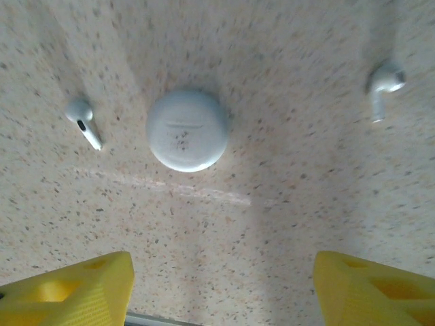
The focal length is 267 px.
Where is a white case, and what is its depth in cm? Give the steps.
Position in the image: (188, 131)
Opposite edges: (186, 90), (186, 171)
Span in pixels = 171 - 90 = 81 px
Actual span ~ 4.9 cm
Depth = focal length * actual span / span in pixels = 267 * 4.9 / 81 = 16.2 cm
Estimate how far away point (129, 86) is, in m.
0.164
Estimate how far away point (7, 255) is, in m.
0.218
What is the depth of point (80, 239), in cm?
20.7
